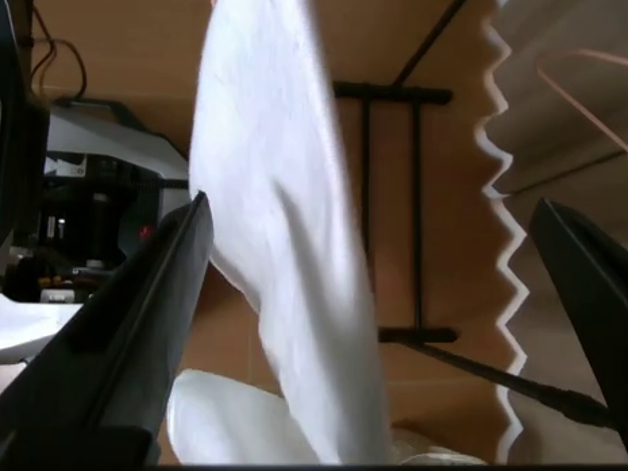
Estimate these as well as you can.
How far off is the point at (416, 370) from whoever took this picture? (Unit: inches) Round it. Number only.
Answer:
47
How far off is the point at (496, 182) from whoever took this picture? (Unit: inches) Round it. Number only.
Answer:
51
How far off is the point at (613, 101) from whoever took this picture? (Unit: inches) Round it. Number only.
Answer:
36
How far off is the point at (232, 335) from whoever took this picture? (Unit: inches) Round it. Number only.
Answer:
48
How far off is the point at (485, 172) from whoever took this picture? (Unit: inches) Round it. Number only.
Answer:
51
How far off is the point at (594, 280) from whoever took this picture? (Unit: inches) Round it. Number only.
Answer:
4
